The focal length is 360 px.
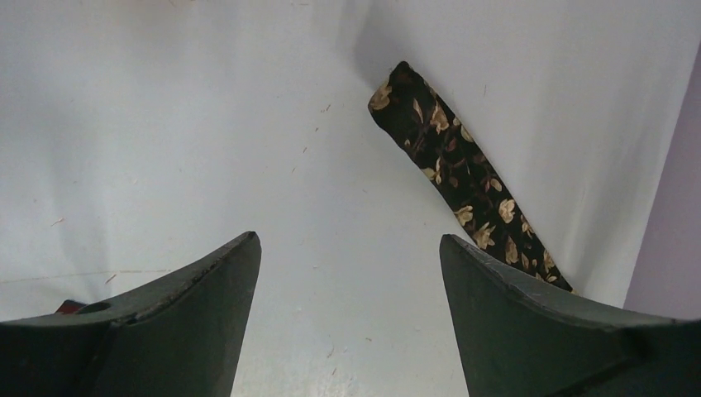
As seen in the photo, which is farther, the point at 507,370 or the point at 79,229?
the point at 79,229

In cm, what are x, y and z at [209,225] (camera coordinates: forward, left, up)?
(20.6, 8.4, -1.5)

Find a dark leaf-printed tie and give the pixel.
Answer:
(463, 178)

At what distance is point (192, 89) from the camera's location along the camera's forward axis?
0.613 ft

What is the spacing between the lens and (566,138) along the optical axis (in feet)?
1.304

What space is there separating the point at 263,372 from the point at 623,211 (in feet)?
1.830

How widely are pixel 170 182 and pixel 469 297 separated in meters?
0.161

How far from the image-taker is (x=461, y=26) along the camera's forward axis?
281 mm

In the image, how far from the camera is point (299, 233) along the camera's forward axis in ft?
0.785

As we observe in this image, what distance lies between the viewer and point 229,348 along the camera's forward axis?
11.3cm

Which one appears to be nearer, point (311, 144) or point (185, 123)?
point (185, 123)

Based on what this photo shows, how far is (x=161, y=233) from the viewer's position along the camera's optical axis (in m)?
0.193

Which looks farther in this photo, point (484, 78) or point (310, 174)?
point (484, 78)

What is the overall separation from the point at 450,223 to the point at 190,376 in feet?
0.880

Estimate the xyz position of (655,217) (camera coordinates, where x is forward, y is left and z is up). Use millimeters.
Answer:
(630, -543, -32)

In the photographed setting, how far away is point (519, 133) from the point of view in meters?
0.348

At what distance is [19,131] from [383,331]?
26.9cm

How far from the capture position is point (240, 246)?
12.5 cm
